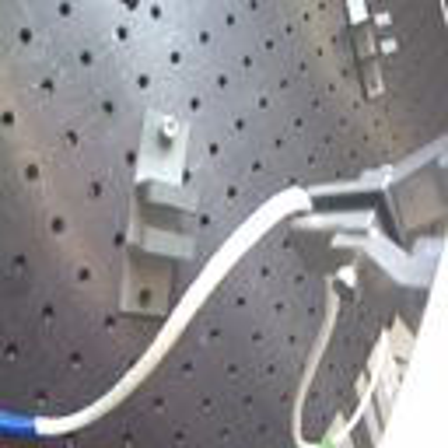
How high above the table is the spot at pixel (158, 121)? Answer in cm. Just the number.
0.0
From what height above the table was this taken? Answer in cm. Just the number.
19.3
